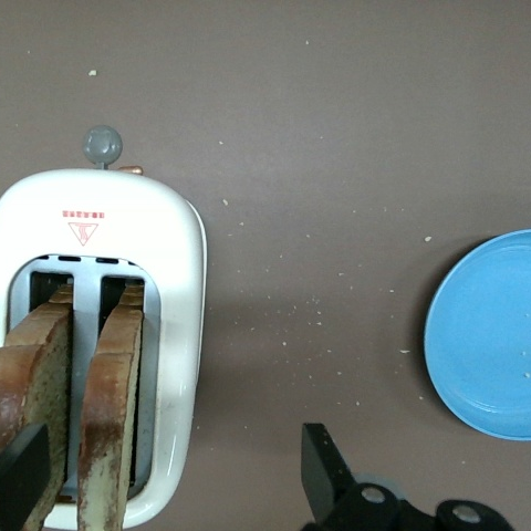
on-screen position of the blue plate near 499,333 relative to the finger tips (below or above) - above
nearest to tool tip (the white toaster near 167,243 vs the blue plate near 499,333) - the white toaster
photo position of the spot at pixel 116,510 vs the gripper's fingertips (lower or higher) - lower
